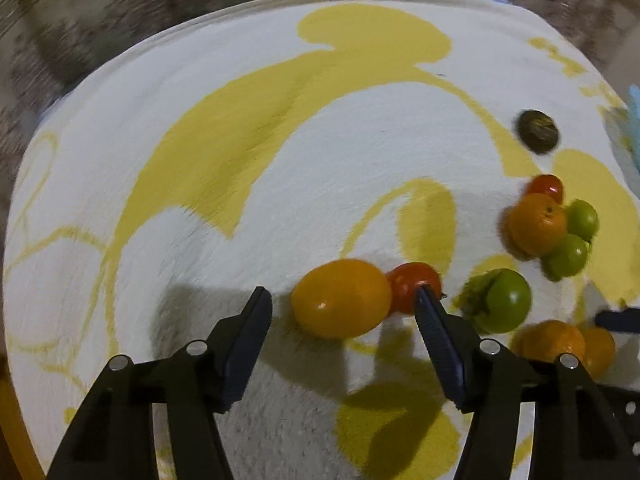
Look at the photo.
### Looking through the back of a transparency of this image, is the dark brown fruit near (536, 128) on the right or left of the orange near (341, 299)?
left

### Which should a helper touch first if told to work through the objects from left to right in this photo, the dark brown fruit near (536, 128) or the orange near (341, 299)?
the orange

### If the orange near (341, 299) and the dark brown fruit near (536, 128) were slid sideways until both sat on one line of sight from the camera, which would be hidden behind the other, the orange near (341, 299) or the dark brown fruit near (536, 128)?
the dark brown fruit

